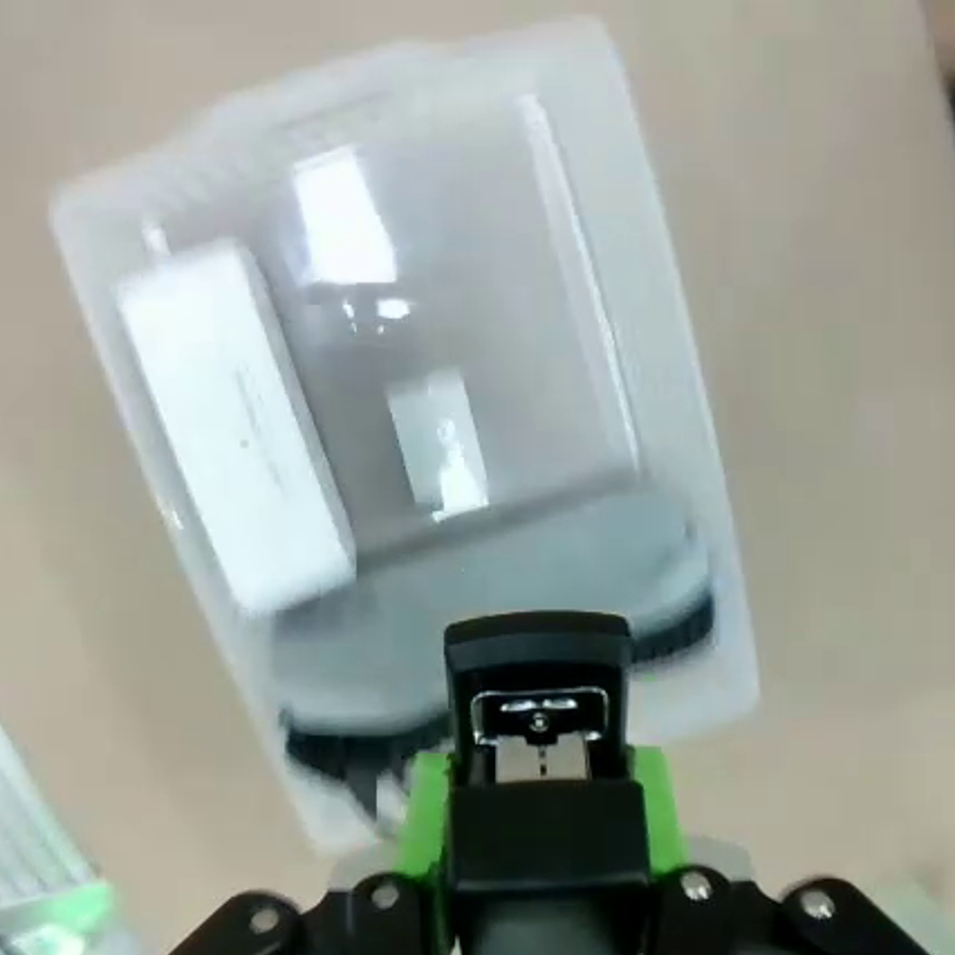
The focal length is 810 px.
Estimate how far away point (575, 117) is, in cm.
32.5
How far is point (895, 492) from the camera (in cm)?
41.5
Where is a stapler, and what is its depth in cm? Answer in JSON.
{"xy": [539, 675], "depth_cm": 14.0}
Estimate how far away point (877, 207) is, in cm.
36.1
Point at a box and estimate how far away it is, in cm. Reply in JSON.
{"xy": [234, 413], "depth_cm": 27.8}
